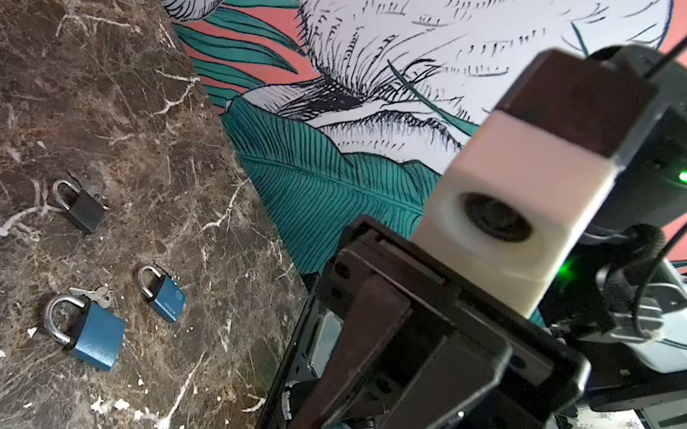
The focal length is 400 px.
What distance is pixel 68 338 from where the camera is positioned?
0.276 m

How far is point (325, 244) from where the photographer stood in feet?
2.646

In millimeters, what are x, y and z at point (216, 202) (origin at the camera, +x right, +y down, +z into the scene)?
(-189, -16, 568)

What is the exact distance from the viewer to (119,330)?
0.318 m

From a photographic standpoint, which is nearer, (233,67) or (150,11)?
(150,11)

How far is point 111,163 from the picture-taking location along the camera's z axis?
0.401m

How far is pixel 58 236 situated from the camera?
0.311 metres

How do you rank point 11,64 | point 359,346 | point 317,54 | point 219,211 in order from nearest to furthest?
point 359,346 < point 11,64 < point 219,211 < point 317,54

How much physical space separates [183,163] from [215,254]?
126 mm

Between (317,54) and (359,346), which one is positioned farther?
(317,54)

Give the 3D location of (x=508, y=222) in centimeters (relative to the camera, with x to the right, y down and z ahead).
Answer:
(4.1, 0.3, 11.6)

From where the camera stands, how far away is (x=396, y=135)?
2.368ft

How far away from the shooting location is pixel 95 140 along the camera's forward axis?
388 mm

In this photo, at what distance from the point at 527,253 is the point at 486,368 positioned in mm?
53

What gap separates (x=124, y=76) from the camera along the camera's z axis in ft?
1.548

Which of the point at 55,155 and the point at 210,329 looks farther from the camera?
the point at 210,329

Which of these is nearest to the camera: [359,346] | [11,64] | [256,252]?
[359,346]

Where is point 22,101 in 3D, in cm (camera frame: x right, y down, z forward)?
(-29.3, -9.9, 32.3)

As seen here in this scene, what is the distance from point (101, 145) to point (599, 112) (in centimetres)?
42.9

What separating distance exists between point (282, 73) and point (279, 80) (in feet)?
0.039

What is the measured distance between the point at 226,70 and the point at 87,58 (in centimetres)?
31.6

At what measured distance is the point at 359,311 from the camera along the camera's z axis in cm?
15.8

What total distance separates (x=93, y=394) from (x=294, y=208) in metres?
0.530
